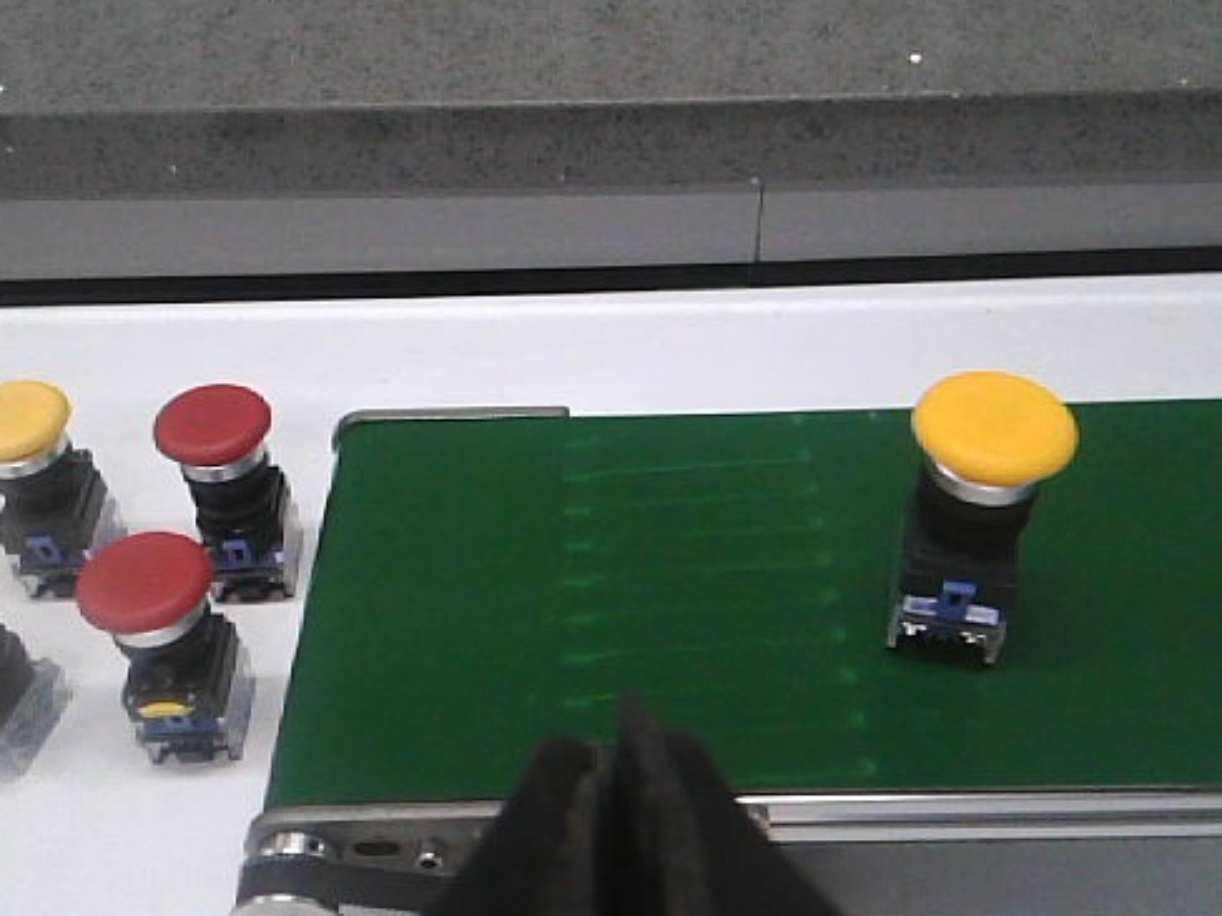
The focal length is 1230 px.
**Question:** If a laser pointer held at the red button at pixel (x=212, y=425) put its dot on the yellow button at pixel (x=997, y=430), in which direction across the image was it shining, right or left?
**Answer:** right

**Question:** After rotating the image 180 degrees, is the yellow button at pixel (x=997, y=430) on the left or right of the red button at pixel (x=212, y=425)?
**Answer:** left

